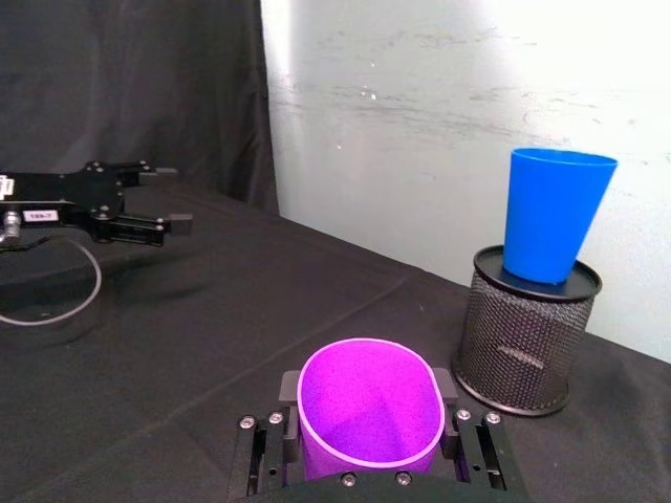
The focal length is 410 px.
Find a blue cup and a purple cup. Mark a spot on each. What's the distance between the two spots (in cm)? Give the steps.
Blue cup: at (558, 186), depth: about 24.4 cm
Purple cup: at (371, 409), depth: about 16.6 cm
Difference across the image: about 15.7 cm
Depth difference = 24.4 - 16.6 = 7.8 cm
Total distance = sqrt(difference across the image^2 + depth difference^2) = sqrt(15.7^2 + 7.8^2) = 17.5 cm
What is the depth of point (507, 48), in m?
0.64
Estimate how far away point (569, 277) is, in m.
0.29
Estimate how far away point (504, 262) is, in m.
0.29
